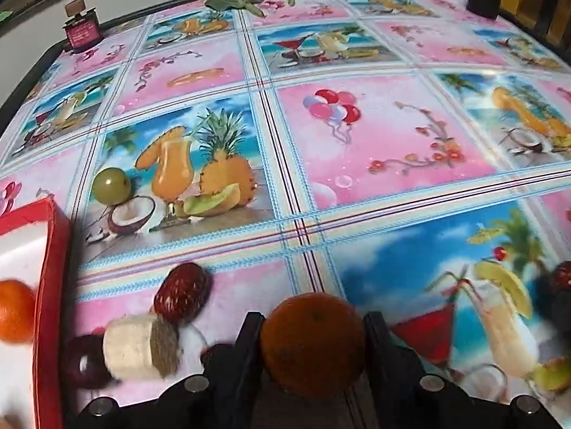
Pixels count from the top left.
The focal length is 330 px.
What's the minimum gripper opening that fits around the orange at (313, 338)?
1.3 in
